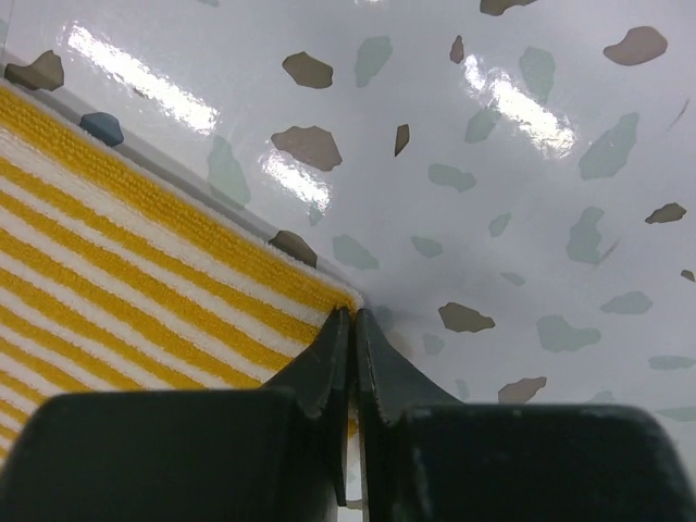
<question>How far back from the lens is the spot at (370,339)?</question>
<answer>The spot at (370,339) sits about 110 mm away.</answer>
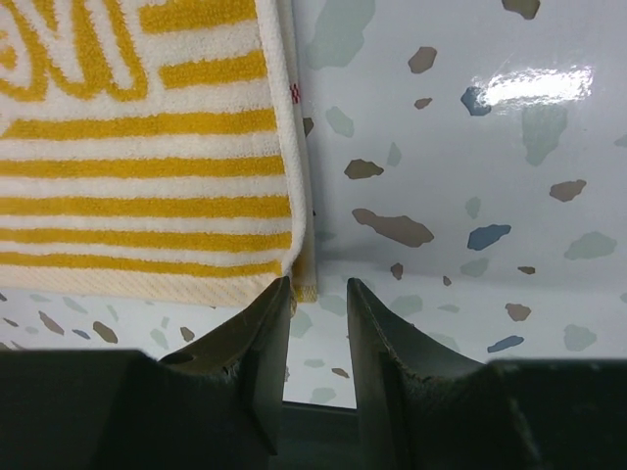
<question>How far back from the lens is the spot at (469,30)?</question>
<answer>The spot at (469,30) sits about 105 mm away.</answer>
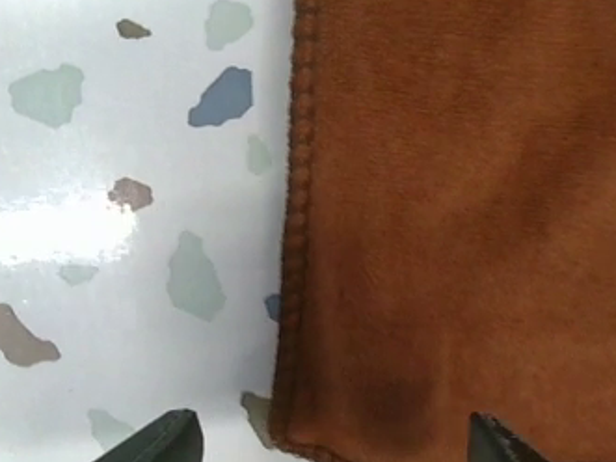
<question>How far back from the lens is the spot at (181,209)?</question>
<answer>The spot at (181,209) sits about 162 mm away.</answer>
